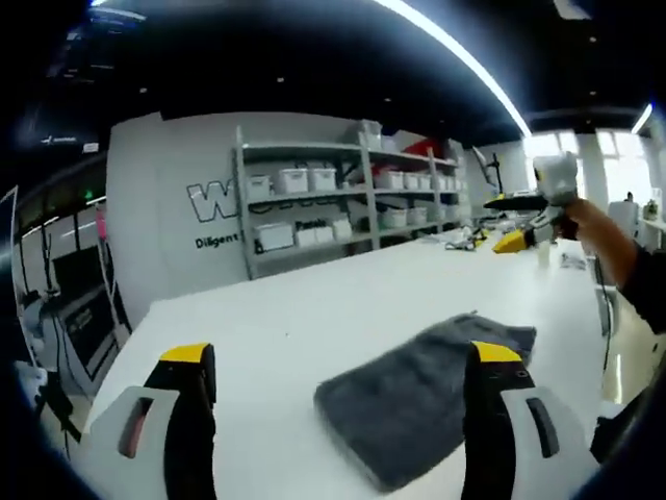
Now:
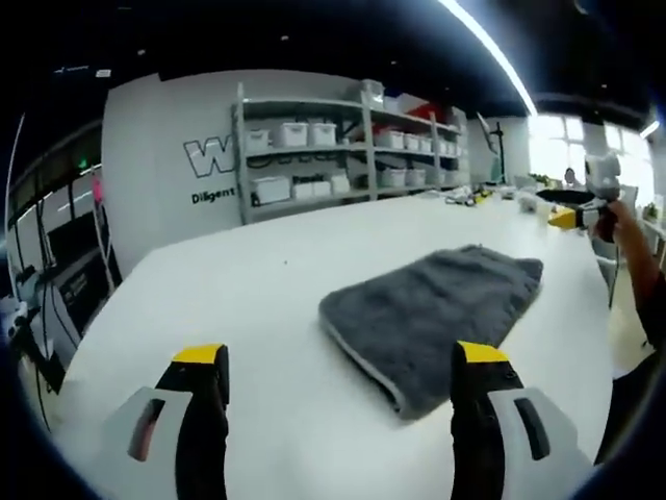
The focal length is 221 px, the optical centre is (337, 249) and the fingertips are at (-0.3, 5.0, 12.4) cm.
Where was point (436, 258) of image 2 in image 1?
[427, 337]
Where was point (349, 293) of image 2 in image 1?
[341, 382]
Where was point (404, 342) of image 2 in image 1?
[388, 434]
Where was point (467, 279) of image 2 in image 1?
[455, 361]
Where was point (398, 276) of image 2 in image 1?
[387, 362]
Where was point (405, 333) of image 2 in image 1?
[392, 425]
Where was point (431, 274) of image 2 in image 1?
[419, 358]
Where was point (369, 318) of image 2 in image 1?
[359, 409]
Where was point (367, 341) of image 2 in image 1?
[358, 433]
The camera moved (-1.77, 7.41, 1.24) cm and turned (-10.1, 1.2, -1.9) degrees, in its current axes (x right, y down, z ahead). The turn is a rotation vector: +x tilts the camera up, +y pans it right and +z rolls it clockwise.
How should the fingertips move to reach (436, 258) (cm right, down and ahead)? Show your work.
Match in image 1: (427, 337)
Lens distortion: too large to triangulate
Depth by eye: about 32.3 cm
Right of the camera: about 15.7 cm
Down from the camera: about 1.5 cm
Offset = (right, down, depth) - fingertips = (15.7, 1.5, 32.3) - (-0.3, 5.0, 12.4) = (16.0, -3.5, 19.9) cm
Would the fingertips close on that exact spot? no
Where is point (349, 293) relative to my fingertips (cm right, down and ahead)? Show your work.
Match in image 1: (341, 382)
Lens distortion: too large to triangulate
Depth by eye: about 27.1 cm
Right of the camera = (x - centre x) * depth / focal length = (349 - 337) * 27.1 / 221 = 1.5 cm
Down from the camera = (y - centre y) * depth / focal length = (293 - 249) * 27.1 / 221 = 5.4 cm
Offset = (right, down, depth) - fingertips = (1.5, 5.4, 27.1) - (-0.3, 5.0, 12.4) = (1.8, 0.4, 14.7) cm
Would the fingertips close on that exact spot? no
